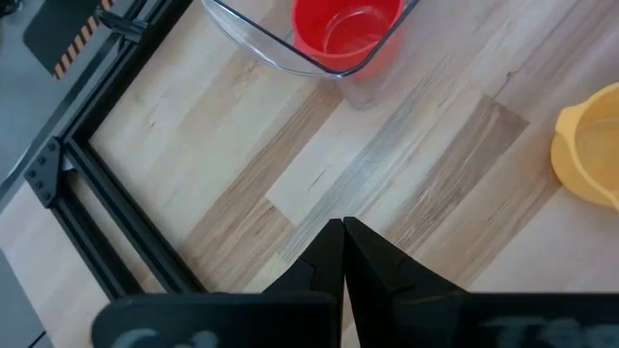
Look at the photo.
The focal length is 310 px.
Q1. distance from camera to the surface at column 291, row 89 in m? A rough figure will do. Number only.
A1. 0.30

Q2. What depth would a depth sensor at the camera report for the surface at column 94, row 251 in m? A rough figure will do. Number only.
A2. 0.32

Q3. Range to the yellow cup located at column 590, row 145 in m? A rough figure will do. Number only.
A3. 0.22

